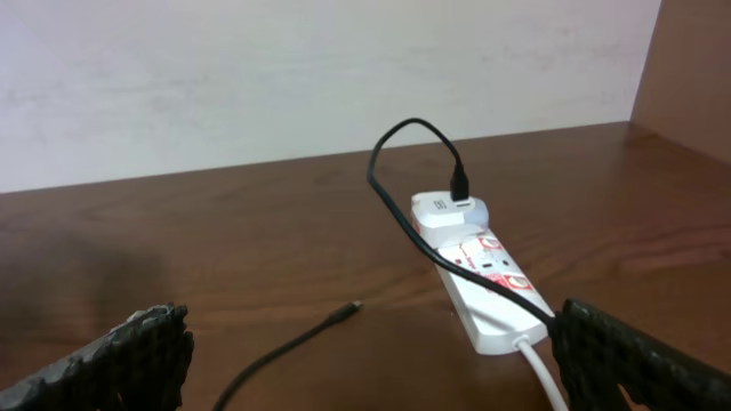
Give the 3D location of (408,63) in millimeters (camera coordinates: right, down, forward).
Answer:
(68, -208, 548)

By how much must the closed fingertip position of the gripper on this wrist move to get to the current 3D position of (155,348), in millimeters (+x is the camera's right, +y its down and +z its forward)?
(-45, -3, -14)

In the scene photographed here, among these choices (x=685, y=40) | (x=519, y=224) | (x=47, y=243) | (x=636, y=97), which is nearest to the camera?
(x=519, y=224)

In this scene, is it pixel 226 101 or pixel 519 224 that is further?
pixel 226 101

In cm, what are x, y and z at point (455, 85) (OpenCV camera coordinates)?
(14.4, -18.4, 57.3)

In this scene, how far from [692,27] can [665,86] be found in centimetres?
8.2

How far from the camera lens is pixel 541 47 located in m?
0.560

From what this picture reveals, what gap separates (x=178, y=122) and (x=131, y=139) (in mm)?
78

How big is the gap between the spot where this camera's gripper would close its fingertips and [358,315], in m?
0.226

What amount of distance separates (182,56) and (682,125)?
73.0 centimetres

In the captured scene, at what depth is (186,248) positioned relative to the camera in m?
0.420

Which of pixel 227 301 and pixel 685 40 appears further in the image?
pixel 685 40

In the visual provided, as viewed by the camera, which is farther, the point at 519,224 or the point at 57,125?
the point at 57,125

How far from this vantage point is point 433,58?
21.63 inches

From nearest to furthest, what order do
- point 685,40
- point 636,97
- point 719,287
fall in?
point 719,287 → point 685,40 → point 636,97

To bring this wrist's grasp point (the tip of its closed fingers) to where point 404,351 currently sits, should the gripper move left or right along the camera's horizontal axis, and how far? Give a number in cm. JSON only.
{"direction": "right", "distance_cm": 3.2}

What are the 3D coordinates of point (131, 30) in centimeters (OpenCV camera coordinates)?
(-30.5, -23.0, 48.6)

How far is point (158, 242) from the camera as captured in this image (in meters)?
0.434

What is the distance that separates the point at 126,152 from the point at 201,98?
5.92 inches

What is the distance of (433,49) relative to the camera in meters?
0.543

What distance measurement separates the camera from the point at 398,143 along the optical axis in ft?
2.033

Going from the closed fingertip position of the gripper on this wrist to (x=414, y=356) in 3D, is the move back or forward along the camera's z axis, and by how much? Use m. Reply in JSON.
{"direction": "forward", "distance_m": 0.179}

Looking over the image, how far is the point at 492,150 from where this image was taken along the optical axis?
568mm

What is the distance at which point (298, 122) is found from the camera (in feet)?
1.878

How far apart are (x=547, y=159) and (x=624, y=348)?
510mm

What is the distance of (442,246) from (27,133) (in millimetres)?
611

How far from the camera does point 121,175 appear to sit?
1.912 ft
